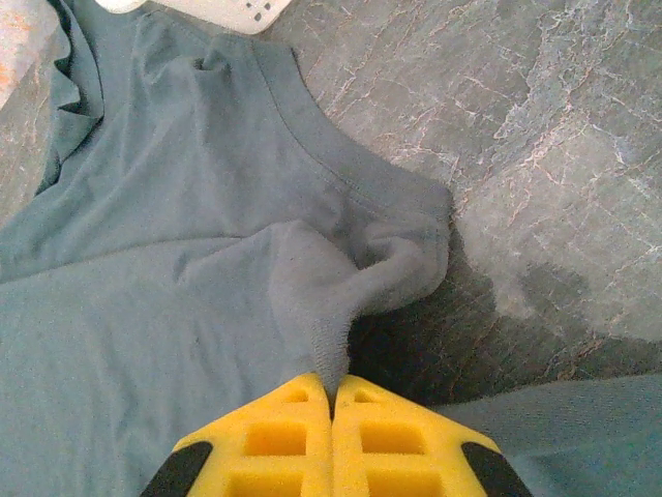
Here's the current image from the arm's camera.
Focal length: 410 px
Q1. How do the spot at pixel <83, 155> and the spot at pixel <266, 77> compare, which is closer to the camera? Use a full sentence.
A1. Between the spot at pixel <83, 155> and the spot at pixel <266, 77>, the lens is nearest to the spot at pixel <266, 77>.

Q2. How far is the spot at pixel <209, 17> located from the spot at pixel <615, 45>? Use a full sentence.
A2. A string stretched from the spot at pixel <209, 17> to the spot at pixel <615, 45> would measure 23.5 centimetres.

Q3. Distance of the spot at pixel <278, 17> relative to the spot at pixel <344, 216>? Use a full sentence.
A3. Measured in 3D, the distance from the spot at pixel <344, 216> to the spot at pixel <278, 17> is 16.0 centimetres.

Q4. How much farther away does the spot at pixel <209, 17> sit than the spot at pixel <615, 45>? Use a full sentence.
A4. The depth gap between the spot at pixel <615, 45> and the farther spot at pixel <209, 17> is 7.1 centimetres.

Q5. In this picture, how far from the camera is the spot at pixel <265, 262>? Use a full sentence.
A5. The spot at pixel <265, 262> appears at a camera distance of 26.2 centimetres.

